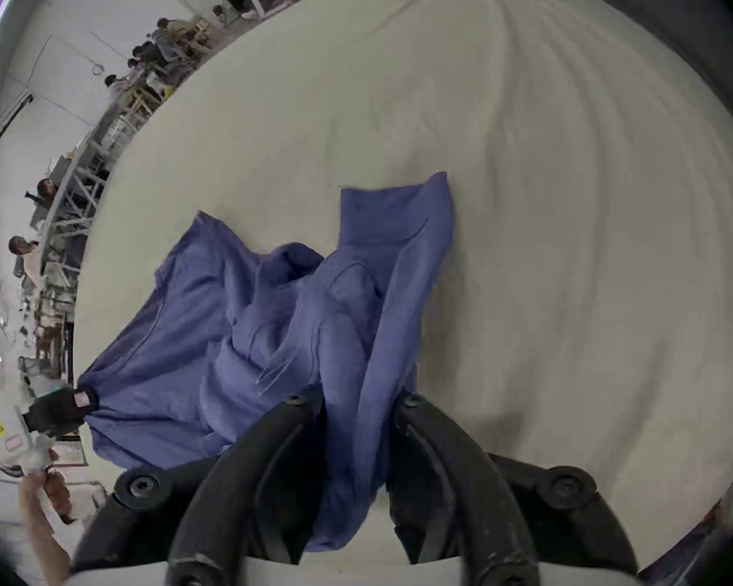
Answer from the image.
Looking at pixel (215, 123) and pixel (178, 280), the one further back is pixel (215, 123).
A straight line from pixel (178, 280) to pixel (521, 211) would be 0.283m long.
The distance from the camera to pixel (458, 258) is 0.166m.
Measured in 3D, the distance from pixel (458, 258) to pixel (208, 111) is 0.577m.
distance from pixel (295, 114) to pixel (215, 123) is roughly 0.226m
